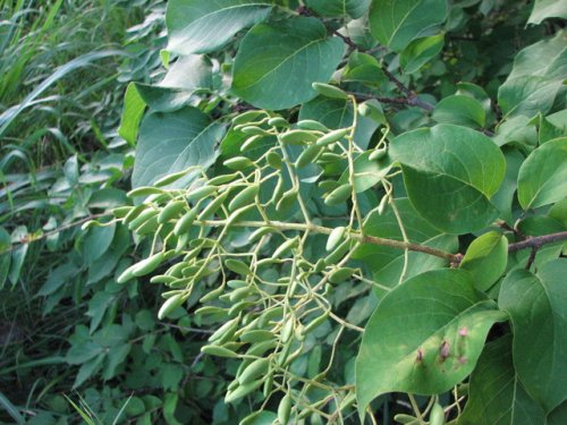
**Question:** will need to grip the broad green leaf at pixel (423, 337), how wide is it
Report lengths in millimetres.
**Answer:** Probably around 45 mm.

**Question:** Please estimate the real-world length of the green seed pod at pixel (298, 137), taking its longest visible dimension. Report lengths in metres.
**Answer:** Around 0.016 m, longest side.

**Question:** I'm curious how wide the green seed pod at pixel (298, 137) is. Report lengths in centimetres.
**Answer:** I'd estimate 0.6 cm.

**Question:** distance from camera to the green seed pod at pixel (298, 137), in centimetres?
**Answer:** Roughly 43.1 cm from the viewpoint.

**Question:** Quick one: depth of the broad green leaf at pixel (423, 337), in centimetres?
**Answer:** Roughly 41.4 cm.

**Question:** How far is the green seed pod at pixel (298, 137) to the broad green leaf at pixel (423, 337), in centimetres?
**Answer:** Roughly 9.6 cm in a straight line.

